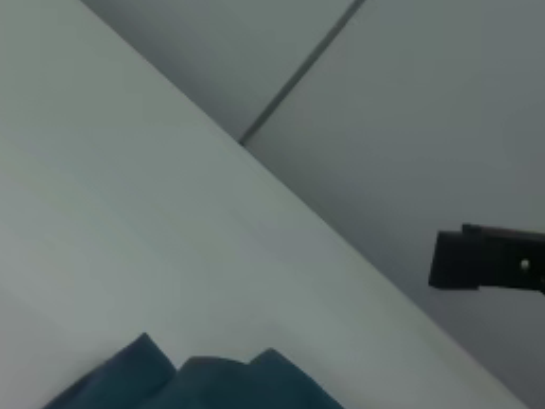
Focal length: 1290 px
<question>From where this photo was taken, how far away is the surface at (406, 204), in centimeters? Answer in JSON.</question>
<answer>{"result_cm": 84.5}</answer>
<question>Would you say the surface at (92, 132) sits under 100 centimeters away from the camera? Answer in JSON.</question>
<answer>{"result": true}</answer>
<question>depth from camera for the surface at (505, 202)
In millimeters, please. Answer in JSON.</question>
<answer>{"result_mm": 827}</answer>
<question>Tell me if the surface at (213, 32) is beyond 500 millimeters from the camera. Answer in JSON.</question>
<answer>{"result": true}</answer>
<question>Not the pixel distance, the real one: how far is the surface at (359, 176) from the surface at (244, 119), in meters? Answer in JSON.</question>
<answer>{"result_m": 0.085}</answer>
